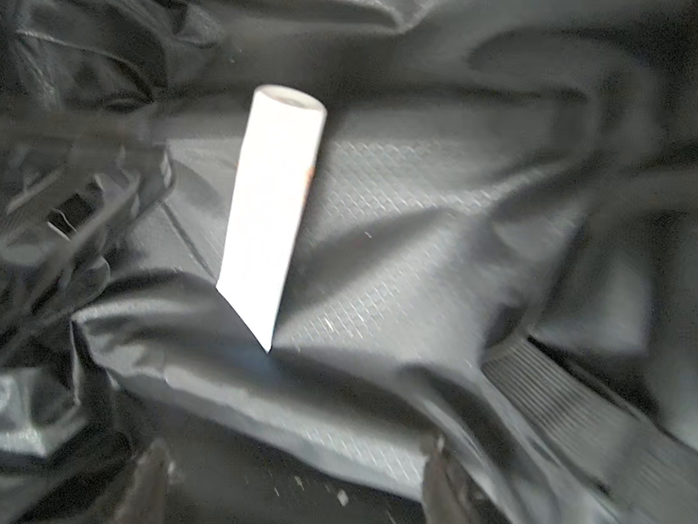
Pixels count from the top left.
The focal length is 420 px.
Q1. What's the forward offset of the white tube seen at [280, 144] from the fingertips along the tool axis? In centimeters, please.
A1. around 10.7 cm

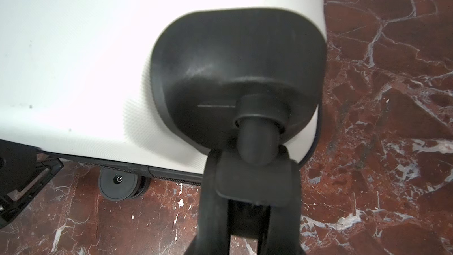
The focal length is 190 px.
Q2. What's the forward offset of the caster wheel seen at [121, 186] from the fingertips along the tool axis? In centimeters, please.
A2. around 15.6 cm

